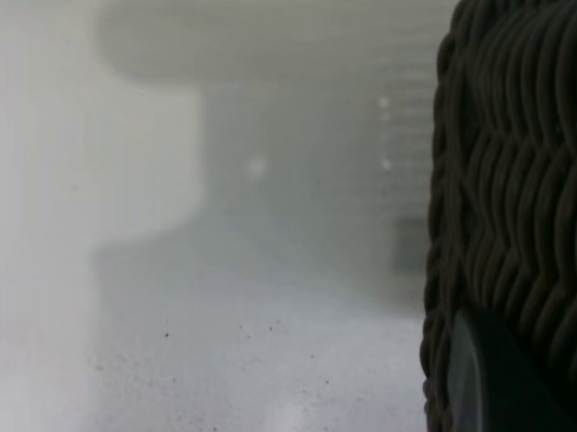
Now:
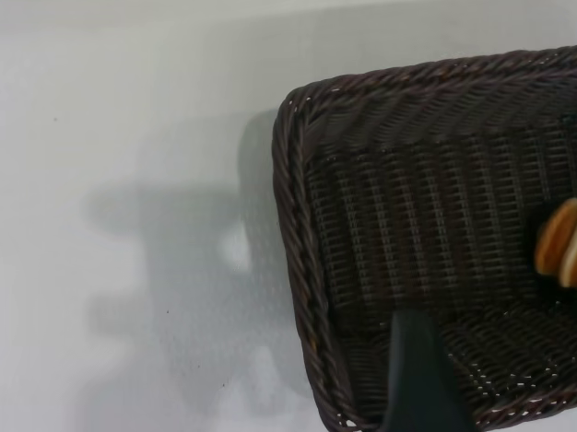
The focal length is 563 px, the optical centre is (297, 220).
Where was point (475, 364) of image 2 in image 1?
out of view
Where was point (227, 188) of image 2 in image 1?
[306, 107]
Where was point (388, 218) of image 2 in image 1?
out of view
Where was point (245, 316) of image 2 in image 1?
[309, 348]
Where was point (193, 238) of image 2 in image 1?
[229, 199]
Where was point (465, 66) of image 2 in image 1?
out of view
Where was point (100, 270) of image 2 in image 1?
[44, 243]
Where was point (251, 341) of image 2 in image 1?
[313, 390]
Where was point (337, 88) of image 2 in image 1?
out of view
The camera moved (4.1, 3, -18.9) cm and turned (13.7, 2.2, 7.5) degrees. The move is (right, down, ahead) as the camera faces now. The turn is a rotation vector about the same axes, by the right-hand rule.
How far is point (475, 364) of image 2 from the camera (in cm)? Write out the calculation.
Match in image 1: out of view, so can't triangulate
Depth by eye ≈ 34.1 cm
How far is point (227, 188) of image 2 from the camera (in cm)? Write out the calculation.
Match in image 1: (306, 107)
Lens distortion: small
Corrected for the turn = (306, 107) rotated by (-13.7, -2.2, -7.5) degrees = (279, 244)
Shift in y = 244 - 188 = 56 px
Pixels from centre = 244 - 220 = 24 px
Depth = (focal length · move down - pixels from centre · move ahead) / shift = (563 · 3 - 24 · (-18.9)) / 56 = (1689 - (-453.6)) / 56 = 2142.6 / 56 = 38.3 cm
